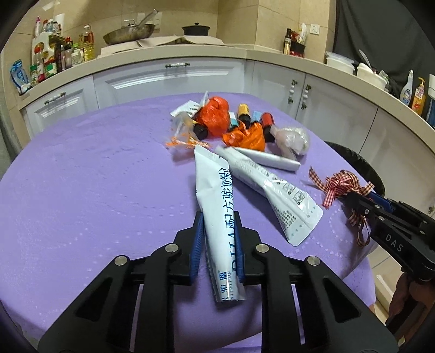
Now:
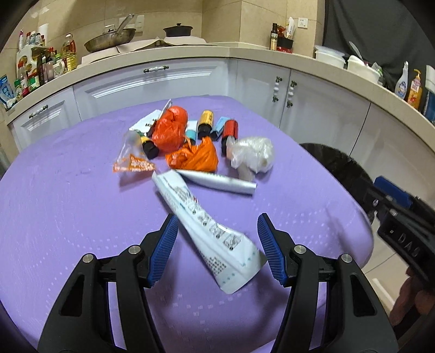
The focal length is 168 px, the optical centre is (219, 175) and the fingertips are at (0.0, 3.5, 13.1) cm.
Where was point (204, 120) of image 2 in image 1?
[243, 111]
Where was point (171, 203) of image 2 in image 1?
[244, 169]
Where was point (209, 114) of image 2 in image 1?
[246, 107]
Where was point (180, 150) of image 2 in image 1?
[234, 132]
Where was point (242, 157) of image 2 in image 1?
[293, 139]
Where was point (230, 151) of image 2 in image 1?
[281, 134]
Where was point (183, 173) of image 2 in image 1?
[241, 150]
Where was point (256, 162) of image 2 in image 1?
[301, 145]
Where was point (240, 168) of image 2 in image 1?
[286, 149]
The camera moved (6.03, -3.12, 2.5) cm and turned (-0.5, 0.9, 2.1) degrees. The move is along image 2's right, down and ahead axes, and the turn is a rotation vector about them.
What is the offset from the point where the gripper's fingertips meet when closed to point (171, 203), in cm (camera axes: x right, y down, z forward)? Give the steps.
Same point in image 1: (244, 169)
Lens distortion: small
Corrected for the turn = (244, 169) rotated by (0.5, -0.9, -2.1) degrees = (241, 167)
Shift in x = 241 - 171 = 70 px
Pixels from centre = 241 - 219 = 22 px
Depth = (focal length * move right - pixels from centre * move ahead) / shift = (168 * 6.03 - 22 * 2.5) / 70 = (1013.04 - 55) / 70 = 958.04 / 70 = 13.7 cm
Right of the camera = (x - centre x) * depth / focal length = (171 - 219) * 13.7 / 168 = -3.9 cm
Down from the camera = (y - centre y) * depth / focal length = (203 - 175) * 13.7 / 168 = 2.3 cm
Offset = (right, down, depth) - fingertips = (-3.9, 2.3, 13.7) - (0.0, 3.5, 13.1) = (-3.9, -1.2, 0.6) cm
If I closed now, would that point be between the fingertips? maybe
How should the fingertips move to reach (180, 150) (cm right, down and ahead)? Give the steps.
Same point in image 1: (234, 132)
Lens distortion: small
Corrected for the turn = (234, 132) rotated by (0.5, -0.9, -2.1) degrees = (230, 130)
Shift in x = 230 - 180 = 50 px
Pixels from centre = 230 - 219 = 11 px
Depth = (focal length * move right - pixels from centre * move ahead) / shift = (168 * 6.03 - 11 * 2.5) / 50 = (1013.04 - 27.5) / 50 = 985.54 / 50 = 19.7 cm
Right of the camera = (x - centre x) * depth / focal length = (180 - 219) * 19.7 / 168 = -4.6 cm
Down from the camera = (y - centre y) * depth / focal length = (150 - 175) * 19.7 / 168 = -2.9 cm
Offset = (right, down, depth) - fingertips = (-4.6, -2.9, 19.7) - (0.0, 3.5, 13.1) = (-4.6, -6.4, 6.6) cm
If I closed now, would that point be between the fingertips? no
